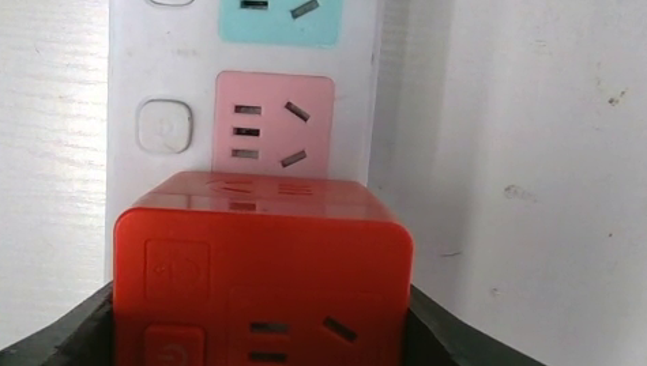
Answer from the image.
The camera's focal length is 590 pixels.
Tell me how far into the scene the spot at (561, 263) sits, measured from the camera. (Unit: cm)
20.9 cm
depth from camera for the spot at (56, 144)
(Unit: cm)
20.0 cm
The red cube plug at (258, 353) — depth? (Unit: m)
0.113 m
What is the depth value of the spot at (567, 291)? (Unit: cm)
21.0 cm
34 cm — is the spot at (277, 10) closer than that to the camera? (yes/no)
yes
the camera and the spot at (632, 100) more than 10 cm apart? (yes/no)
yes
